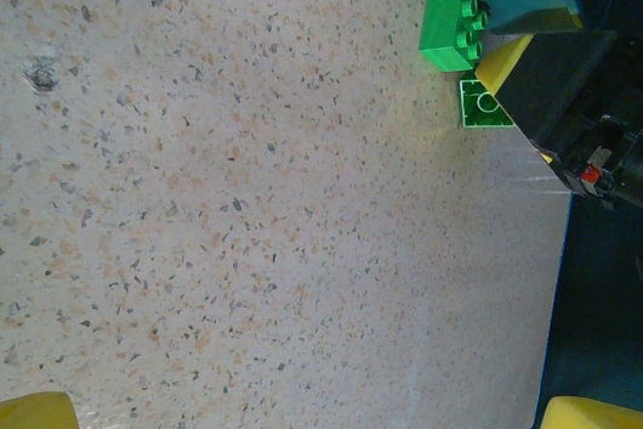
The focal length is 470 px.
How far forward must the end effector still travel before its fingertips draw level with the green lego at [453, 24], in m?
approx. 0.198m
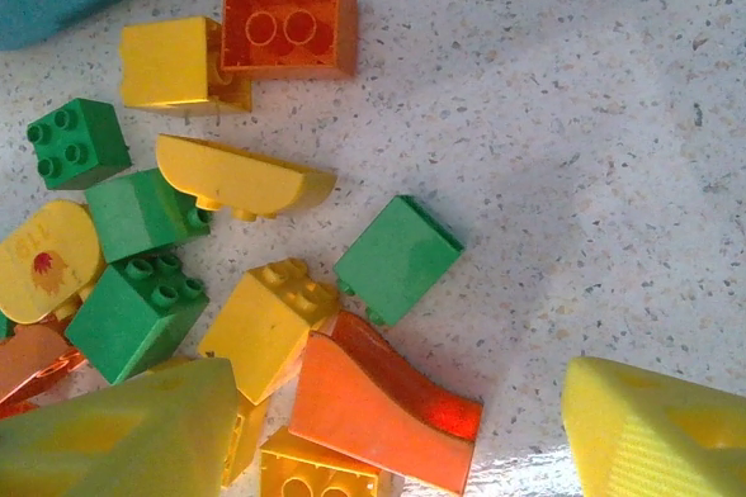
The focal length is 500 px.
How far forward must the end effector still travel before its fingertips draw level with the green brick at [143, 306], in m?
approx. 0.084m
